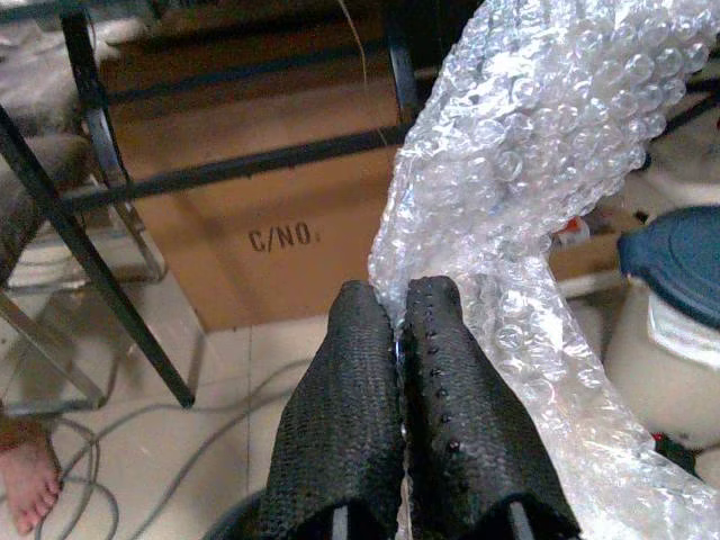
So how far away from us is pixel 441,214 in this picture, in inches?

It's about 4.3 in away.

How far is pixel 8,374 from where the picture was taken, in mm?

Pixel 8,374 sits about 1068 mm away.

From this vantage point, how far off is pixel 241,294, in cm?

Maybe 99.4 cm.

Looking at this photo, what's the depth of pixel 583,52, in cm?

The depth is 11.0 cm.

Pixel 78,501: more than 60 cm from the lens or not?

yep

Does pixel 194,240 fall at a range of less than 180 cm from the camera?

yep

